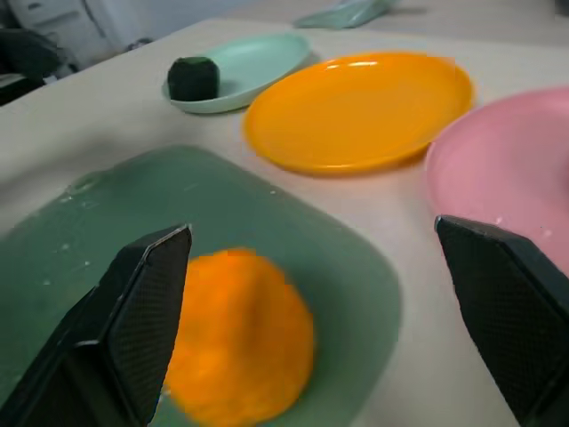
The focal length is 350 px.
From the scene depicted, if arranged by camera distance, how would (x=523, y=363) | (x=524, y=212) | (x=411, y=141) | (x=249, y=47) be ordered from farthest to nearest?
(x=249, y=47) → (x=411, y=141) → (x=524, y=212) → (x=523, y=363)

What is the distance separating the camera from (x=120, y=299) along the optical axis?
62mm

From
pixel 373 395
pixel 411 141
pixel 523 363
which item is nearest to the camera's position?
pixel 523 363

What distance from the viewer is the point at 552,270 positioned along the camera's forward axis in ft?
0.216

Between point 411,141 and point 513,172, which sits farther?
point 411,141

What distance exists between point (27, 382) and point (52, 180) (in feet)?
1.254

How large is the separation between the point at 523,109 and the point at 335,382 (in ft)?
0.769

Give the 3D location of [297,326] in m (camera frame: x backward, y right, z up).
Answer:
(-0.145, 0.007, -0.047)

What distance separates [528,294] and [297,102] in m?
0.329

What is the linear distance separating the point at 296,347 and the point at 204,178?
0.196m

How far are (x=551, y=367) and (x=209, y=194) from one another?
251mm

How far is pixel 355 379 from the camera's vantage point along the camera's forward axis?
0.510 ft

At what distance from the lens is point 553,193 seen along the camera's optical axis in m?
0.201

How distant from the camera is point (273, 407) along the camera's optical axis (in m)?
0.141

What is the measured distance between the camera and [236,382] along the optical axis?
0.416 ft

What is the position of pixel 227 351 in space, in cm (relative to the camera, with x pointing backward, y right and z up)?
(-12.3, -1.9, -4.9)

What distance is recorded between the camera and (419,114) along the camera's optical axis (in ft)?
0.954

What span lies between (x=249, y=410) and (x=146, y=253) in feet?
0.308

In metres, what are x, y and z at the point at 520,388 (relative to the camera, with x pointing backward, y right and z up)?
(-0.068, 0.047, -0.034)

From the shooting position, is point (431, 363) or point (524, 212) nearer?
point (431, 363)

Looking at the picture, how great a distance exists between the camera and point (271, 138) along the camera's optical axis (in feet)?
1.063

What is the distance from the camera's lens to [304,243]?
0.727 feet

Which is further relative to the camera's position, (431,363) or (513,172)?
(513,172)
